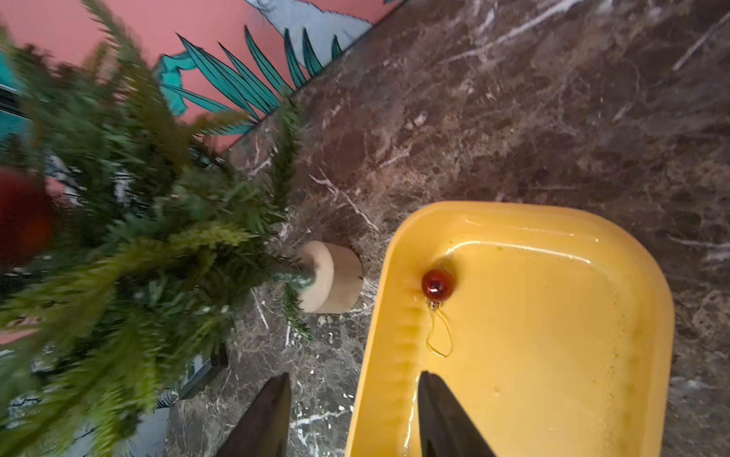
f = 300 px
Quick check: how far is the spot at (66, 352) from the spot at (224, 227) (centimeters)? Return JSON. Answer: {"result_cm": 8.0}
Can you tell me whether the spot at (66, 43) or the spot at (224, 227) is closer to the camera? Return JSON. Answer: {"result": "spot at (224, 227)"}
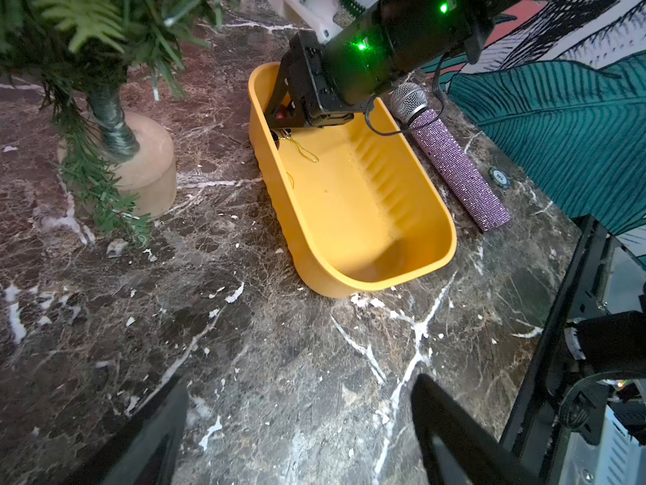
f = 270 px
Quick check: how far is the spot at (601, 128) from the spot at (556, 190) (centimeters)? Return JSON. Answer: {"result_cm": 11.6}
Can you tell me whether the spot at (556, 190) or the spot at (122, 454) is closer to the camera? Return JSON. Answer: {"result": "spot at (122, 454)"}
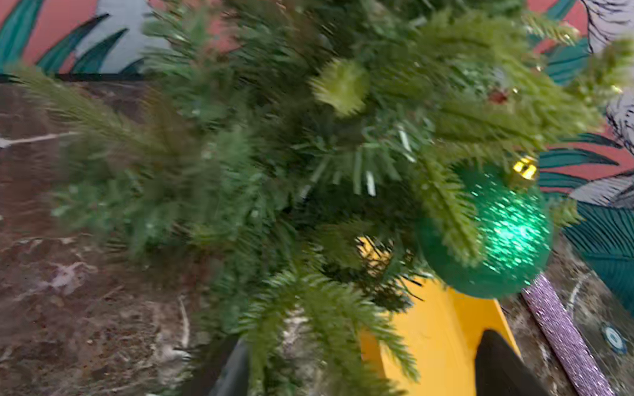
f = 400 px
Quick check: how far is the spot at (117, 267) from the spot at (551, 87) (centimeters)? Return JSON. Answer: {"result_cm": 40.6}
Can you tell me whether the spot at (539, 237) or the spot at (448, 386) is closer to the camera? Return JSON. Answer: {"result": "spot at (539, 237)"}
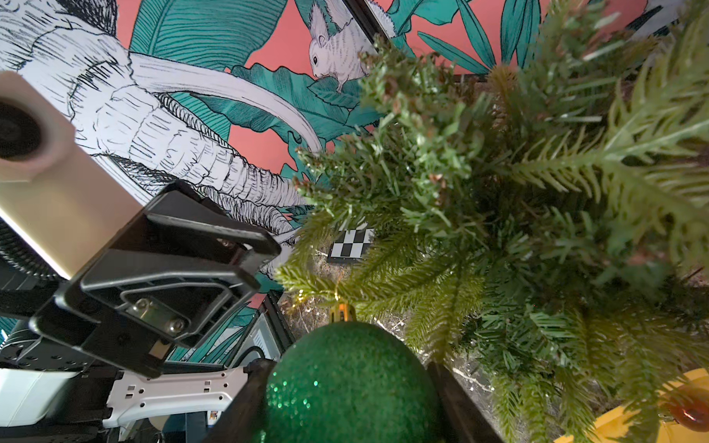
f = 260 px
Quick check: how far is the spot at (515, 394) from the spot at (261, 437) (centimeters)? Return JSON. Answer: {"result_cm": 17.1}
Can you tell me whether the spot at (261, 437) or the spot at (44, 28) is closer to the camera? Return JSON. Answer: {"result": "spot at (261, 437)"}
